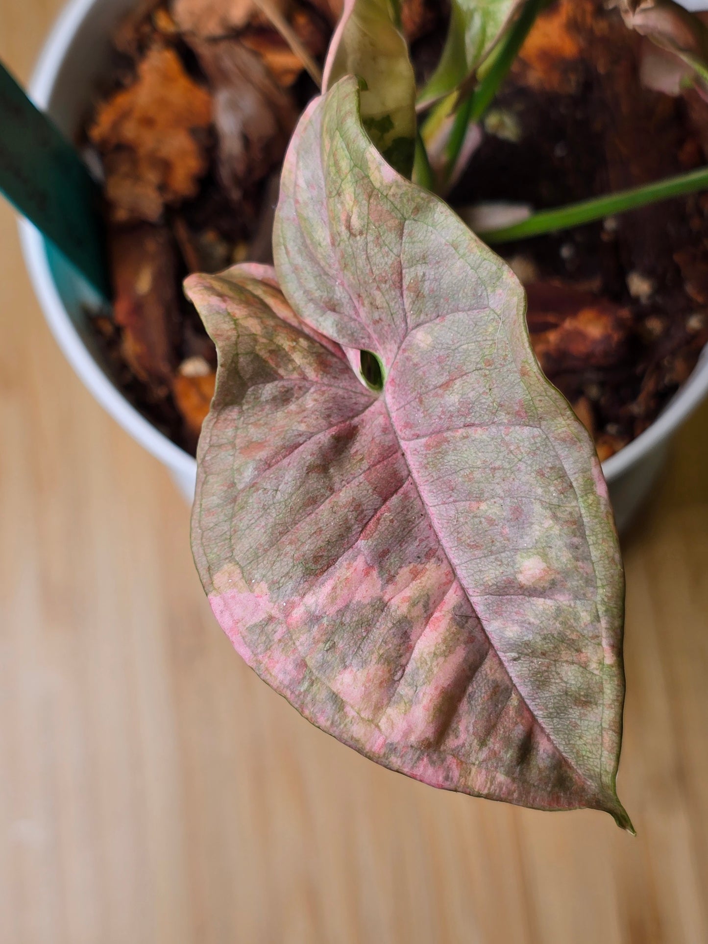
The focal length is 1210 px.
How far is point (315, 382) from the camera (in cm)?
16.3
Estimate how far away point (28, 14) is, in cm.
26.6
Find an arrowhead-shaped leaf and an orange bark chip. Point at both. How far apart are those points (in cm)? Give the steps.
Arrowhead-shaped leaf: at (408, 492), depth ≈ 15.3 cm
Orange bark chip: at (153, 139), depth ≈ 22.5 cm
Difference across the image ≈ 7.8 cm
Depth difference = 22.5 − 15.3 = 7.2 cm
Straight-line distance = √(difference across the image² + depth difference²) = √(7.8² + 7.2²) = 10.6 cm
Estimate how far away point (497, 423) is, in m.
0.14
